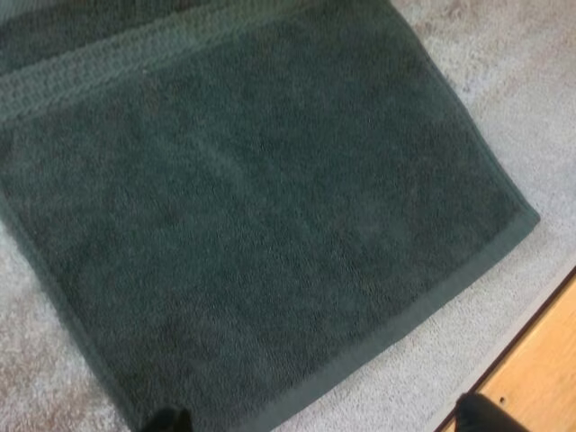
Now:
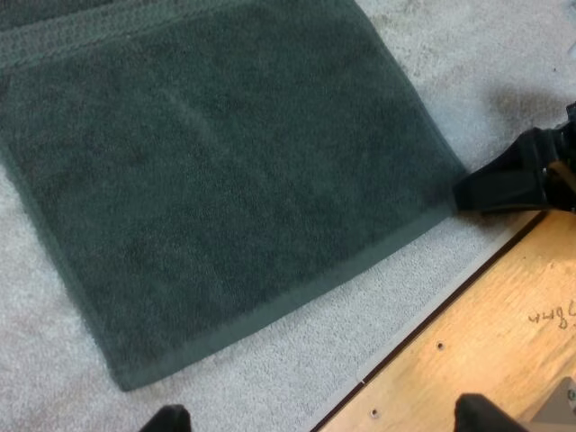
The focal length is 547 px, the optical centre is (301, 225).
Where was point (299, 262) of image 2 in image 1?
[348, 322]
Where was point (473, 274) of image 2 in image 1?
[535, 317]
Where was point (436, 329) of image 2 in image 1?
[498, 384]
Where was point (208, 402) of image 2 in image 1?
out of view
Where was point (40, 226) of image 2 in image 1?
[62, 309]
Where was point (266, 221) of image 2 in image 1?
[311, 278]
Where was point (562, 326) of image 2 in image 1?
out of view
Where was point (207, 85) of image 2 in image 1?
[237, 123]
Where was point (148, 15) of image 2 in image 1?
[168, 46]
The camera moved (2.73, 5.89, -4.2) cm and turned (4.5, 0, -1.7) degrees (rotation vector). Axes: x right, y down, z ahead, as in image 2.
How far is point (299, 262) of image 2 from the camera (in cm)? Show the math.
Same point in image 1: (348, 322)
Lens distortion: small
Corrected for the turn = (348, 322) rotated by (-4.5, 0, 1.7) degrees = (345, 368)
Parallax in y = 368 - 262 = 106 px
Pixels from centre = 368 - 225 = 143 px
Depth = (focal length · move down - pixels from centre · move ahead) / parallax = (547 · 5.89 - 143 · (-4.2)) / 106 = (3221.83 - (-600.6)) / 106 = 3822.43 / 106 = 36.1 cm
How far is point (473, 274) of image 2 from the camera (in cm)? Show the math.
Same point in image 1: (535, 317)
Lens distortion: small
Corrected for the turn = (535, 317) rotated by (-4.5, 0, 1.7) degrees = (535, 369)
Parallax in y = 369 - 274 = 95 px
Pixels from centre = 369 - 225 = 144 px
Depth = (focal length · move down - pixels from centre · move ahead) / parallax = (547 · 5.89 - 144 · (-4.2)) / 95 = (3221.83 - (-604.8)) / 95 = 3826.63 / 95 = 40.3 cm
